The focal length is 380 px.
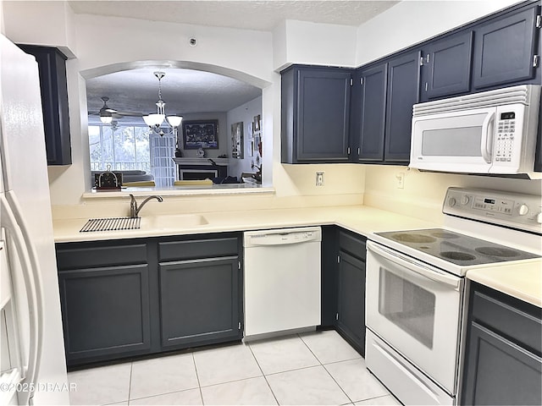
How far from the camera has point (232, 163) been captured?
8.82m

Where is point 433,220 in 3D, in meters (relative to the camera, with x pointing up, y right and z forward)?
(-0.12, 1.11, 2.56)

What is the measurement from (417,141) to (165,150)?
9584 millimetres

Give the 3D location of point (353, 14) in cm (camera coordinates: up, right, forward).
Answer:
(132, 58, 263)

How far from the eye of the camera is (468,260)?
172 cm

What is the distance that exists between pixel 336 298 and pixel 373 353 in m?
0.57

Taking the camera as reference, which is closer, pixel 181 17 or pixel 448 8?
pixel 448 8

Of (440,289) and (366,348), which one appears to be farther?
(366,348)

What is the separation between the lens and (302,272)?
8.73 feet

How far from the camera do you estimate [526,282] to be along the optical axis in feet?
4.72

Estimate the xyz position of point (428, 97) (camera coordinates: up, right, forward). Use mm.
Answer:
(615, 921, 2188)

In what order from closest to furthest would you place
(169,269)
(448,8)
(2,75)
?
(2,75) → (448,8) → (169,269)

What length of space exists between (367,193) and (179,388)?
2142 millimetres

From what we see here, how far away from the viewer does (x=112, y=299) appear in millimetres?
2322

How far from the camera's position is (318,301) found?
2742mm

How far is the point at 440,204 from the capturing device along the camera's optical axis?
249 cm

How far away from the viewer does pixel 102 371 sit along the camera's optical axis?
2338 millimetres

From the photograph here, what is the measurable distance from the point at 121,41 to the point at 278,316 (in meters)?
2.26

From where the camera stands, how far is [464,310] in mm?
1613

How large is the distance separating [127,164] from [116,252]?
30.2 feet

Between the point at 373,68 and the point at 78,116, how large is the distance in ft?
6.96

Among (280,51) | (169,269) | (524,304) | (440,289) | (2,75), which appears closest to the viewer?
(2,75)

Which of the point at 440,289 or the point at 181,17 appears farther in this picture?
the point at 181,17
